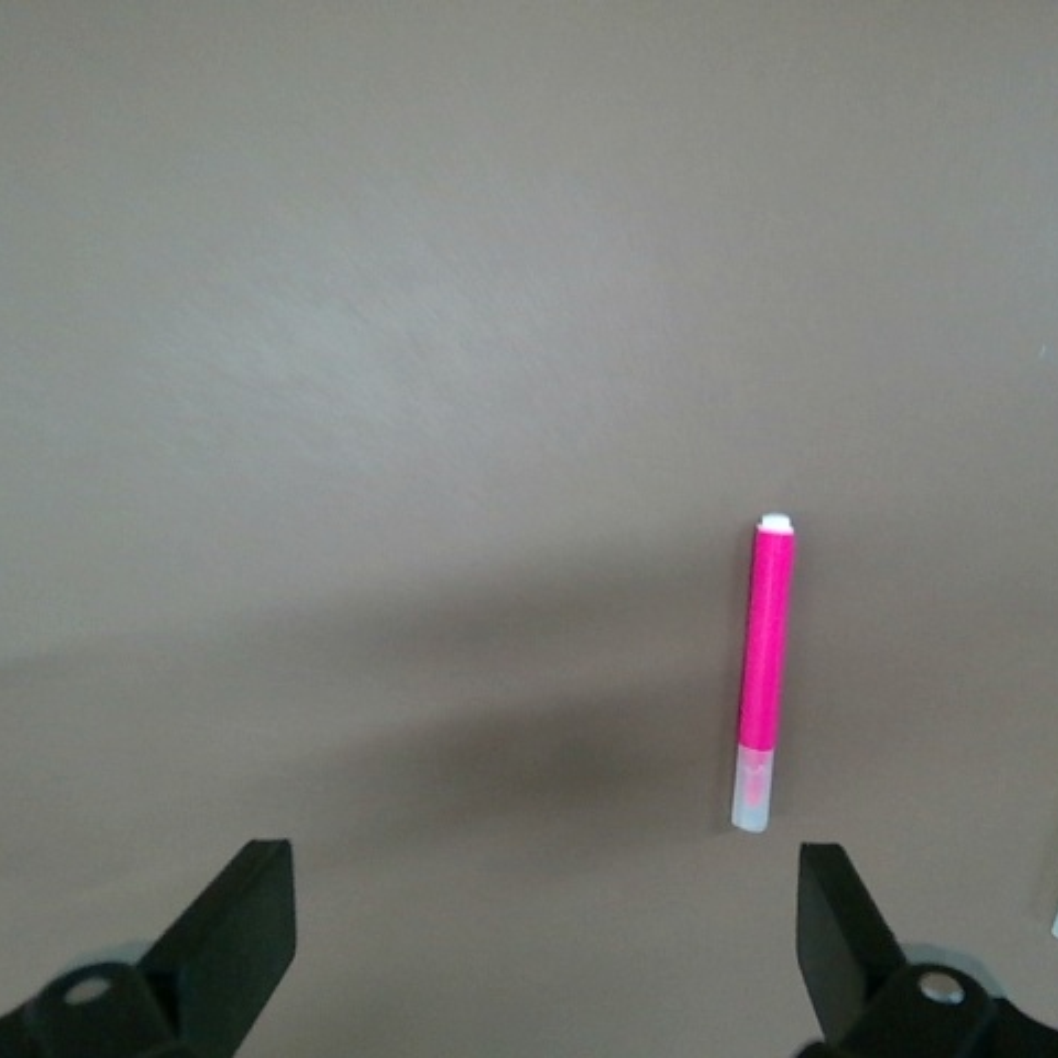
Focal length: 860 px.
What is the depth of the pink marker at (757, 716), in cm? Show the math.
True span ~ 13.5 cm
Endpoints: (747, 829), (777, 515)
Span in the image = sqrt((777 - 747)**2 + (829 - 515)**2) = 315 px
Distance from the camera = focal length * true span / span in the image = 860 * 13.5 / 315 = 36.9 cm
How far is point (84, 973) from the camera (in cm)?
10.5
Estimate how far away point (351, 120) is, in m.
0.32
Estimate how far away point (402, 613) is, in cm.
33.9
